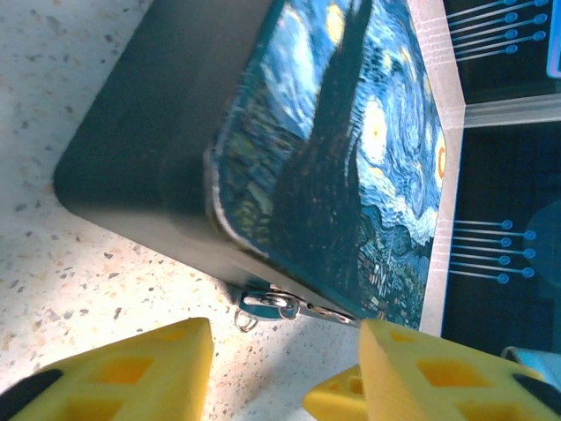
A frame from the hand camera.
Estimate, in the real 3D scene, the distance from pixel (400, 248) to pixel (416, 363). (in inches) Roughly 3.6in in a straight line.
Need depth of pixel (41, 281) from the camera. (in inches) Looks like 4.1in.
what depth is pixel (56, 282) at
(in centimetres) Depth: 10.8cm.
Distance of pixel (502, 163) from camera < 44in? Yep.
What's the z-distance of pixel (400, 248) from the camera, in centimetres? About 15.3cm from the camera.
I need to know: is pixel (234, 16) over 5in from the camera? Nope.
